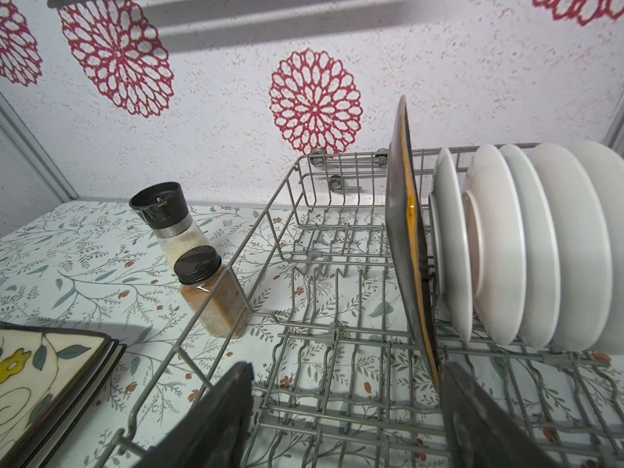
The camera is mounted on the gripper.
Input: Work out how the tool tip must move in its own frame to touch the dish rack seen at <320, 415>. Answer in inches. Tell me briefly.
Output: It's 0.9in left, 6.5in down and 3.2in forward.
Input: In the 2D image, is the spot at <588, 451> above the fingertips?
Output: No.
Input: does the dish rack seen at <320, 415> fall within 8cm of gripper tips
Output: no
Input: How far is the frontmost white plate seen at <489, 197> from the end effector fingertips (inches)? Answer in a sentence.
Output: Measured at the fingertips, my distance to the frontmost white plate seen at <489, 197> is 7.2in.
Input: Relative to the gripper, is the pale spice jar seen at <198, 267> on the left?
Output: yes
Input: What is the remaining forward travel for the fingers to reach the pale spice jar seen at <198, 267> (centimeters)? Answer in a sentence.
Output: The forward offset of the pale spice jar seen at <198, 267> from the gripper's fingertips along the gripper's pointing direction is 15.9cm.
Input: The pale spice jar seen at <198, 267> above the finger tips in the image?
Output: Yes.
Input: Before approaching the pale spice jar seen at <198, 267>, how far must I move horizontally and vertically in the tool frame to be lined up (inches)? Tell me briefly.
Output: You'd move 5.8in left and 2.6in down.
